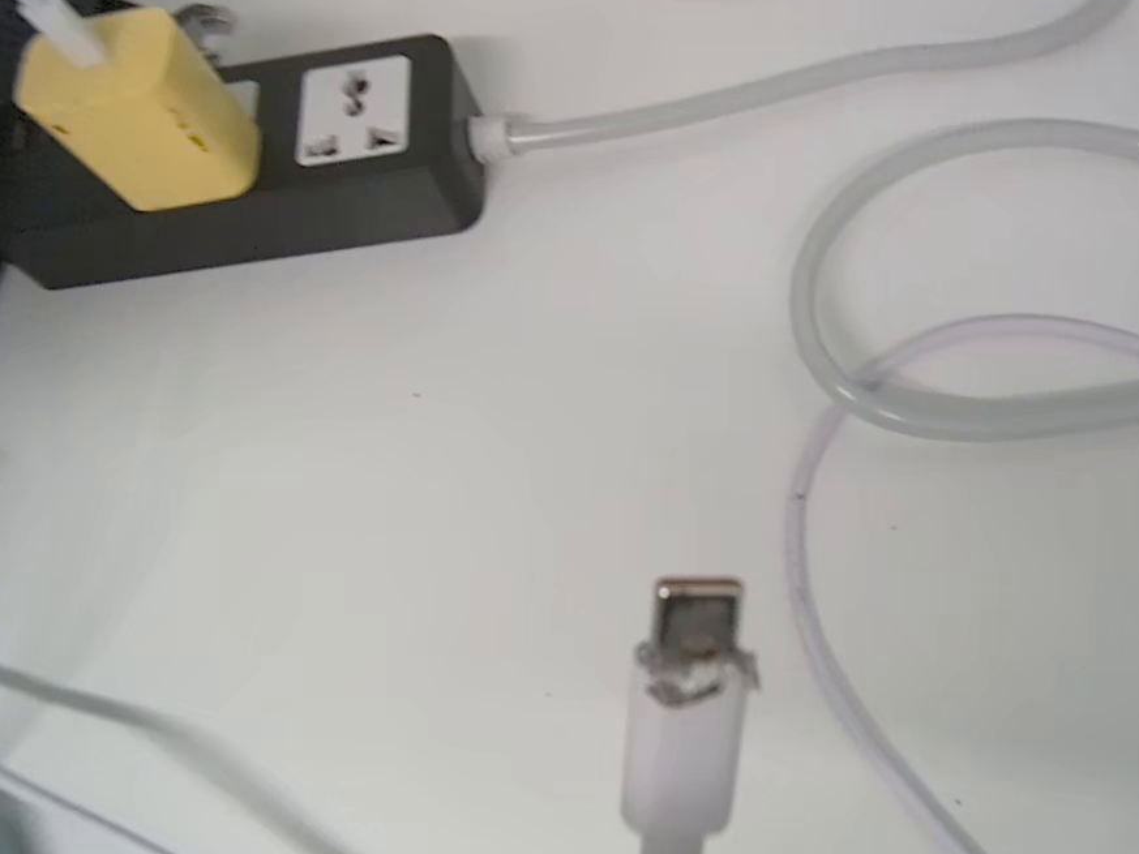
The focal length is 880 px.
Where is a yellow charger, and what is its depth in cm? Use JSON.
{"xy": [151, 123], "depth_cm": 23.2}
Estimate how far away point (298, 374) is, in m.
0.276
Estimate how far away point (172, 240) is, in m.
0.277
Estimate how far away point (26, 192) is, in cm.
27.5
